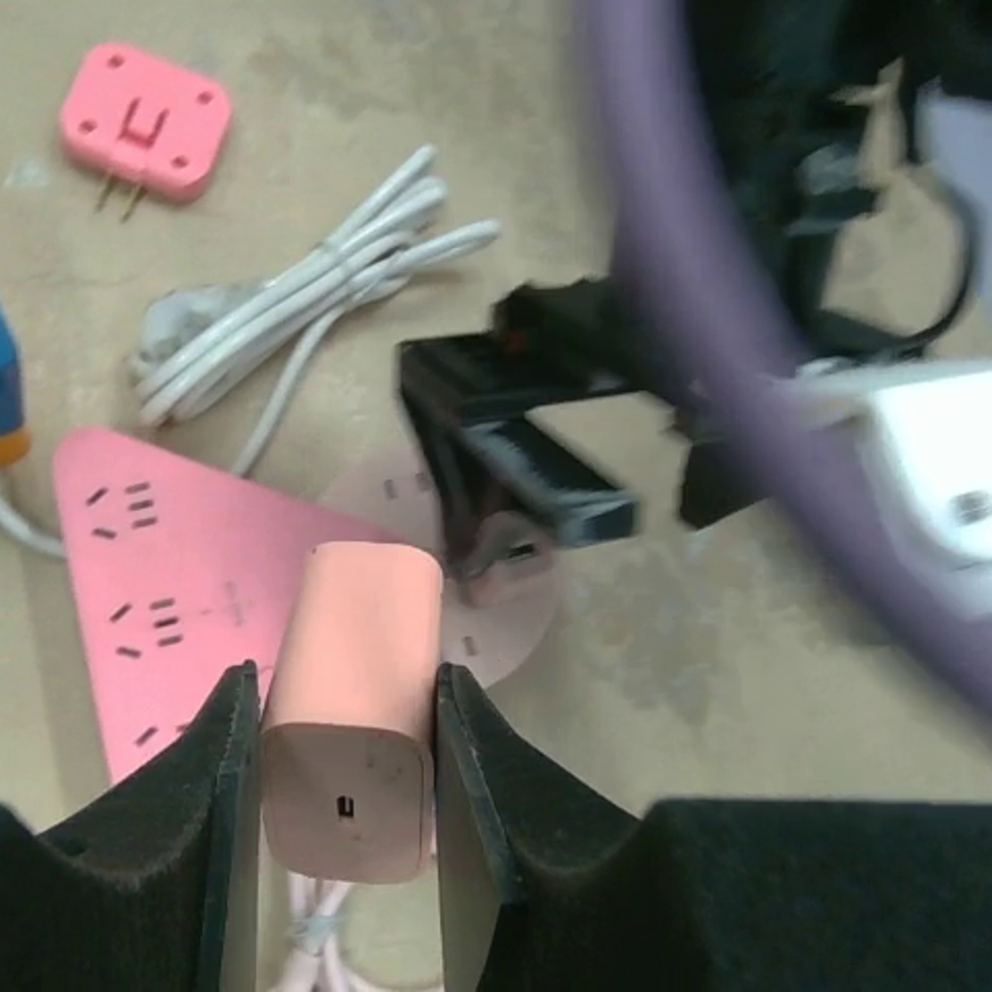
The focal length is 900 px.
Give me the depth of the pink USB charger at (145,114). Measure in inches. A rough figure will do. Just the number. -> 15
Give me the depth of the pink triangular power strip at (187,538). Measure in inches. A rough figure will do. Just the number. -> 12
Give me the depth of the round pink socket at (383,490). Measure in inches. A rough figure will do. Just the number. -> 14
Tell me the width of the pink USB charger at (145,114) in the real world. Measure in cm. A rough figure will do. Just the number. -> 7
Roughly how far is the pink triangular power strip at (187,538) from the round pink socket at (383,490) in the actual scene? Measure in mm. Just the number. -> 89
